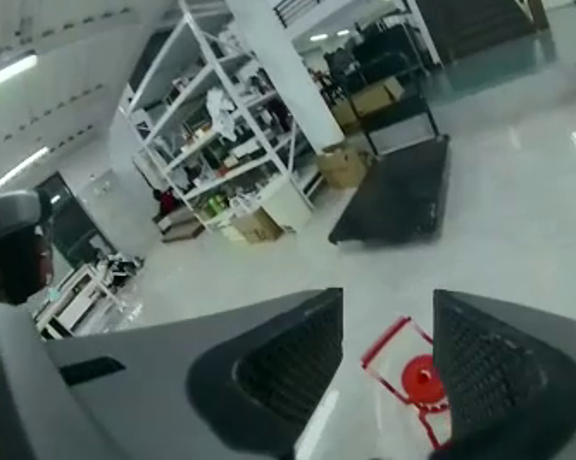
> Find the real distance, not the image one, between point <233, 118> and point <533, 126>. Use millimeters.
Approximately 2249 mm.
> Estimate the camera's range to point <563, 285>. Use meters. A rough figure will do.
It's about 0.55 m away.
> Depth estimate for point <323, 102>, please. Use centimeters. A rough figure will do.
Its depth is about 220 cm.
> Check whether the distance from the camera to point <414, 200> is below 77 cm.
no
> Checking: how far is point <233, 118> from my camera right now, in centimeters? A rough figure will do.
That's 206 cm.
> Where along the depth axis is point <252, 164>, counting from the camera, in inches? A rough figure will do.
It's 91 in away.
